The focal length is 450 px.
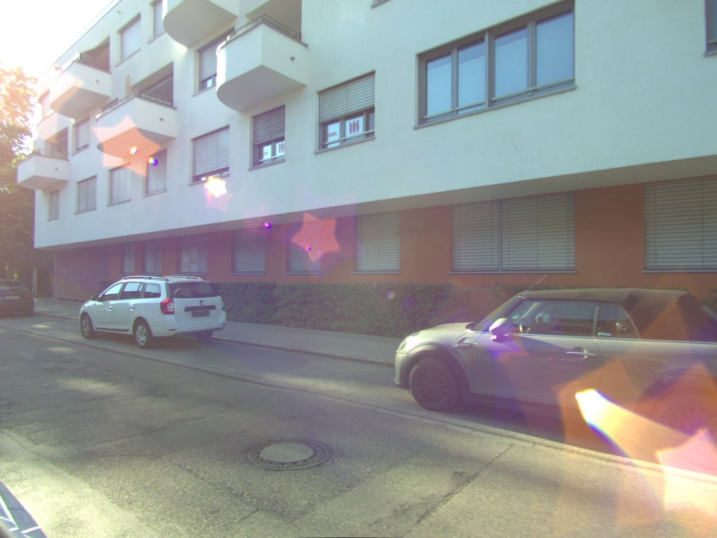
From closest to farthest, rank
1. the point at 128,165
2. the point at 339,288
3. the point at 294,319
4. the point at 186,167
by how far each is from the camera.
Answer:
the point at 339,288
the point at 294,319
the point at 186,167
the point at 128,165

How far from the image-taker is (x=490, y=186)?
9.38 meters

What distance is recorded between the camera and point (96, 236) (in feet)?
68.8

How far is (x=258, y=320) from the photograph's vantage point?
12852mm

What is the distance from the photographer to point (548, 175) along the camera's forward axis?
8.43 metres

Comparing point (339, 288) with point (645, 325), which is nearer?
point (645, 325)

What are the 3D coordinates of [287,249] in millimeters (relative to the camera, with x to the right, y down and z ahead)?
(-2263, -582, 14173)

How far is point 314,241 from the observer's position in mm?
13498

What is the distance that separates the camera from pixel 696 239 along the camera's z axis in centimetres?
773

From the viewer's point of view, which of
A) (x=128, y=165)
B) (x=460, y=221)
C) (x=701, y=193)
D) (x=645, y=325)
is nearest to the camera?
(x=645, y=325)

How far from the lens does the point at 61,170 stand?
22.4m

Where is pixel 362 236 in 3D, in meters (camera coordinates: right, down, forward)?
(0.10, -0.88, 12.32)

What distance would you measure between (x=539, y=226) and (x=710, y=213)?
108 inches

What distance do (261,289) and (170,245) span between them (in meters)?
7.28

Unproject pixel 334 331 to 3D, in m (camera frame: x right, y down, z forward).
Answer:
(-0.57, 1.40, 10.35)

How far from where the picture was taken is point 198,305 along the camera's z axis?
9.56 m

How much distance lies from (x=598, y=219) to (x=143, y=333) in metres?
9.46

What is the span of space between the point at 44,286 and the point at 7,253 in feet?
15.1

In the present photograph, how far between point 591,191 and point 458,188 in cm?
252

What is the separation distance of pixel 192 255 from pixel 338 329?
9803 millimetres

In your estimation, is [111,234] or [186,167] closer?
[186,167]

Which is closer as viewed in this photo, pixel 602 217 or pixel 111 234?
pixel 602 217

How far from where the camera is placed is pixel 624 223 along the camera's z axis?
8.27 metres
